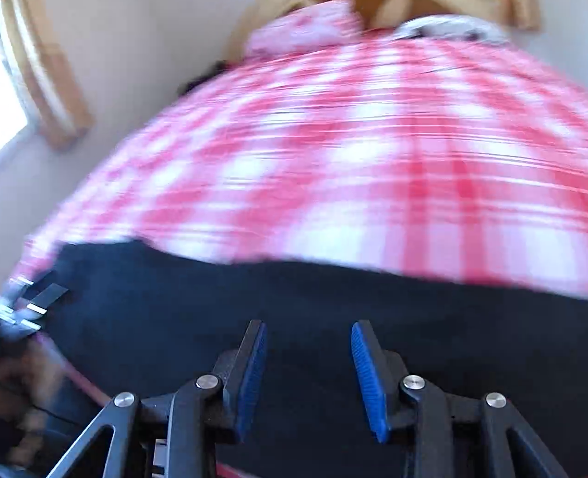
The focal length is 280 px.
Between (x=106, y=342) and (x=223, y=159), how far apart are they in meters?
0.304

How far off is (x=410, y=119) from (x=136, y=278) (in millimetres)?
398

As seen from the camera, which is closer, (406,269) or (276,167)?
(406,269)

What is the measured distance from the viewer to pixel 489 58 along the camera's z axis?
656mm

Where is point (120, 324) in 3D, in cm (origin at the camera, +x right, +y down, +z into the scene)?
(-15.2, 7.2, 20.6)

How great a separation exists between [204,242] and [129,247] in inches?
3.63

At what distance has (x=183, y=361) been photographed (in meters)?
0.171

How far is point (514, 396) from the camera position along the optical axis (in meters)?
0.094

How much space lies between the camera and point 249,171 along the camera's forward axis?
1.193 ft

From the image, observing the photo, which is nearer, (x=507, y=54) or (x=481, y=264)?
(x=481, y=264)

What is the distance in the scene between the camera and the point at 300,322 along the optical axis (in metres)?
0.170

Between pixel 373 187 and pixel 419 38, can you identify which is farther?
pixel 419 38

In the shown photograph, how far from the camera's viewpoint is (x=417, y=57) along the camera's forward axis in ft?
2.272

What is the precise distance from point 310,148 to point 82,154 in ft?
4.909

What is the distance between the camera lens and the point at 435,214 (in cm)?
19.8

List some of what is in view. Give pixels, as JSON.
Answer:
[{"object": "pants", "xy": [350, 328]}]

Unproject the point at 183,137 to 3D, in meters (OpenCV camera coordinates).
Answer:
(-0.235, -0.217, 0.547)

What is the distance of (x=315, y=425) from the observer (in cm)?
12.7
